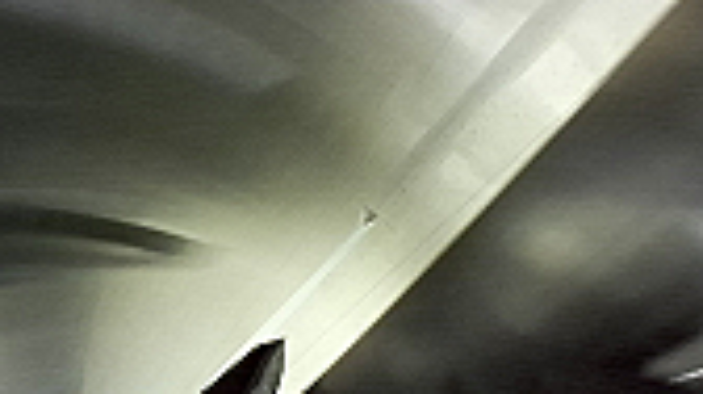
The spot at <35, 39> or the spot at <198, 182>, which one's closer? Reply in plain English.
Looks like the spot at <35, 39>.

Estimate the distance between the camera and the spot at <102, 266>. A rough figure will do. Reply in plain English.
Roughly 10 cm from the viewpoint.

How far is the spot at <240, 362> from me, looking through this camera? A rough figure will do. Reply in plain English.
That's 9 cm.

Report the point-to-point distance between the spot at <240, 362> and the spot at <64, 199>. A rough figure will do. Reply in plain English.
Roughly 5 cm in a straight line.

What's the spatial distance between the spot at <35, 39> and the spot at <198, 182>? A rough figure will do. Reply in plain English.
roughly 5 cm

